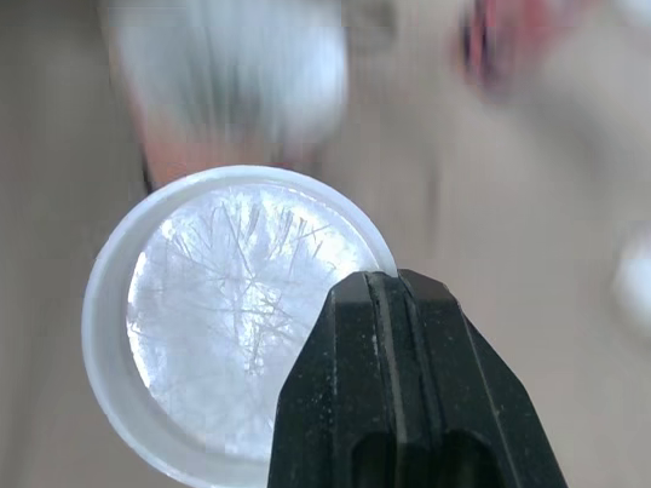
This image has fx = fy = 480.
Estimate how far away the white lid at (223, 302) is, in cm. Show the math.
Real span ≈ 6.8 cm
Opposite edges: (136, 449), (300, 175)
Span in pixels = sqrt((300 - 136)^2 + (449 - 175)^2) = 319 px
Depth = focal length * real span / span in pixels = 480 * 6.8 / 319 = 10.2 cm
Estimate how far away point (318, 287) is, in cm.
11.0
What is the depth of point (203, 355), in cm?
10.8
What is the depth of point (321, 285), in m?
0.110
